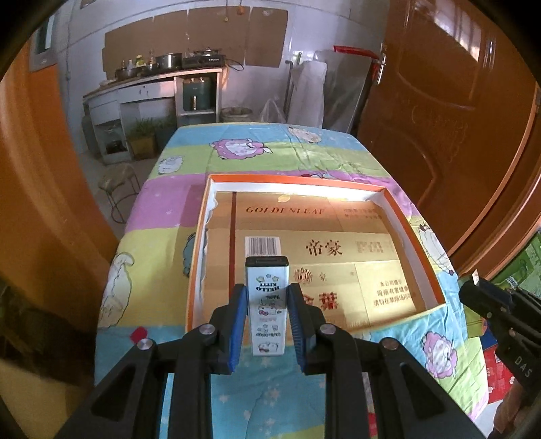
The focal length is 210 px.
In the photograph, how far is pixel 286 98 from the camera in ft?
5.124

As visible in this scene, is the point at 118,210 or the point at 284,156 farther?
the point at 118,210

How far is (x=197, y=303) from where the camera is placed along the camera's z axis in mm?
184

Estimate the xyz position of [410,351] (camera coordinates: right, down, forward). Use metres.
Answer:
(0.168, 0.136, 0.173)

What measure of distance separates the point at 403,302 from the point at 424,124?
0.703 m

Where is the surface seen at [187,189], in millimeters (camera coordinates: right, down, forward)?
(-129, -74, 307)

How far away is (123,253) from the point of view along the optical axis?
0.215m

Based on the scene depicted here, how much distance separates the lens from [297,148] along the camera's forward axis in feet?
1.422

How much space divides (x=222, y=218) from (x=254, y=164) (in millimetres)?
155

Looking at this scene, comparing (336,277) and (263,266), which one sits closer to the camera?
(263,266)

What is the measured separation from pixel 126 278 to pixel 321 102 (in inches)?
57.43

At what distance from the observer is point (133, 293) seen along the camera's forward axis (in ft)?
0.615

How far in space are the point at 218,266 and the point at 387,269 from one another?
217 mm

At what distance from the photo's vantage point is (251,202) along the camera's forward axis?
0.976ft

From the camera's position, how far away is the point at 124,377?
47 mm

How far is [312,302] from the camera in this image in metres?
0.210

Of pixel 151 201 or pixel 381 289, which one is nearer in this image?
pixel 381 289

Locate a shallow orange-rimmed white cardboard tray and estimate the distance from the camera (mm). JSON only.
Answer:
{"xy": [402, 215], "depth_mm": 282}
